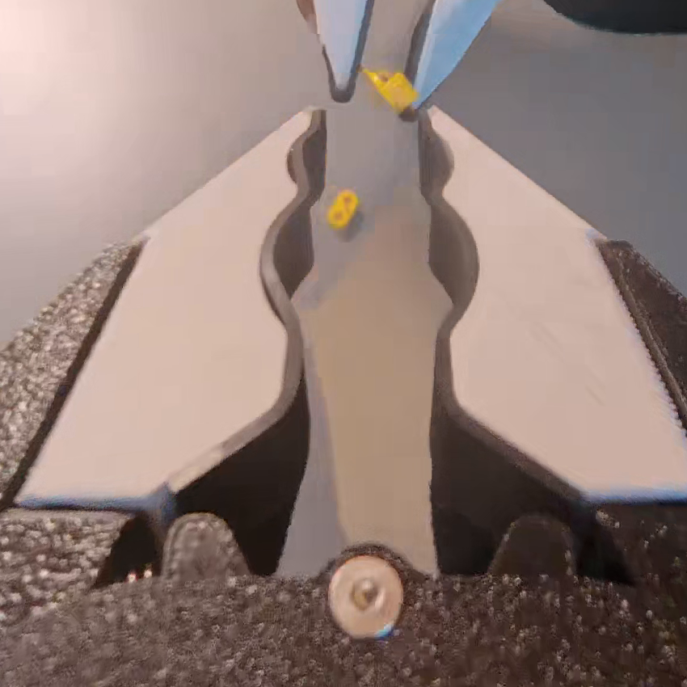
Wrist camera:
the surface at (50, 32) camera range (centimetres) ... 25.3
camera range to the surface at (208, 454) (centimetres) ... 7.2
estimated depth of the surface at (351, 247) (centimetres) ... 23.5
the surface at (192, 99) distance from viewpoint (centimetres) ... 25.0
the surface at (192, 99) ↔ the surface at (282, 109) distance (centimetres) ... 3.6
